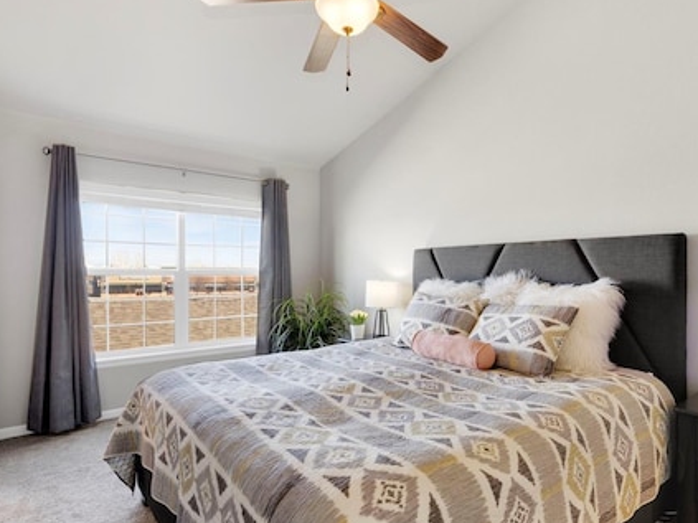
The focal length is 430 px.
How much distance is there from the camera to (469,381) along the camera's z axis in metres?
1.97

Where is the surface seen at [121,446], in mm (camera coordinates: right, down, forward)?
(-1121, 924, 2208)

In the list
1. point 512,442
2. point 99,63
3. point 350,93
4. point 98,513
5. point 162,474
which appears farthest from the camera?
point 350,93

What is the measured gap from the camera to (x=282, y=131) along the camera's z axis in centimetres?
413

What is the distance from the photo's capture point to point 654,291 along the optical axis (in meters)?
2.16

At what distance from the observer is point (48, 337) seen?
3.42 meters

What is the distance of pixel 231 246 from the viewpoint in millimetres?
4520

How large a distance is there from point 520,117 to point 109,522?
11.2 ft

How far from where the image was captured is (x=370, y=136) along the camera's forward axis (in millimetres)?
4326

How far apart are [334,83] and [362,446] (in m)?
3.13

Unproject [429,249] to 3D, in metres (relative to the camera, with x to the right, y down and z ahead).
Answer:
(0.69, -0.09, 3.52)

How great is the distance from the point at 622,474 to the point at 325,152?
3.92 meters

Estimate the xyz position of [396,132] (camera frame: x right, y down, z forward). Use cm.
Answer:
(46, -120, 401)

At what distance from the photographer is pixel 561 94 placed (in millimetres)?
2727

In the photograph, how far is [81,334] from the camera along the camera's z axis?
3.52m

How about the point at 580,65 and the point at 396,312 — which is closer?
the point at 580,65

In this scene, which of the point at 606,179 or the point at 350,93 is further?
the point at 350,93

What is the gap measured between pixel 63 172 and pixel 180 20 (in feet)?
5.09

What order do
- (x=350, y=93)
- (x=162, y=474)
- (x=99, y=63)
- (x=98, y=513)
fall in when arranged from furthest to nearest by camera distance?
(x=350, y=93), (x=99, y=63), (x=98, y=513), (x=162, y=474)

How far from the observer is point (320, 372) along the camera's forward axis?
7.16 feet

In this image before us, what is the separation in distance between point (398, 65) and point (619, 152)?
1.86 meters

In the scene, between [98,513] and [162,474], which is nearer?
[162,474]

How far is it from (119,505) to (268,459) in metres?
1.68
